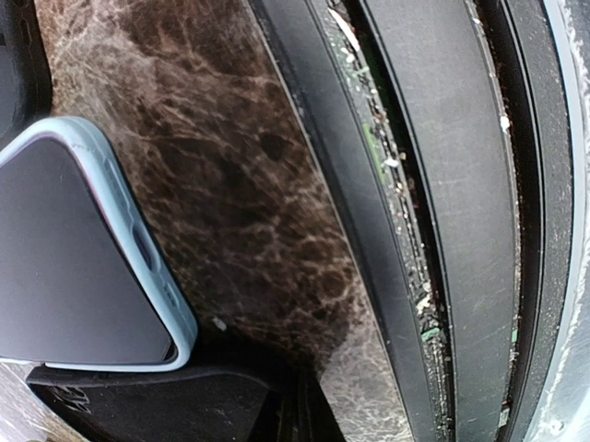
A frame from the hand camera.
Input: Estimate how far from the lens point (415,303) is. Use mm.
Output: Depth: 76 millimetres.
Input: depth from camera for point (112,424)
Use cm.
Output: Looks like 11.9 centimetres.
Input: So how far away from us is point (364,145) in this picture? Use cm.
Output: The depth is 6.0 centimetres.
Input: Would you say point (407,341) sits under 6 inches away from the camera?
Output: Yes.
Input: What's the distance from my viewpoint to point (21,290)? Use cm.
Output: 7.7 centimetres or so.
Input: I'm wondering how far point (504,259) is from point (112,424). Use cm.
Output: Straight line: 17.9 centimetres.
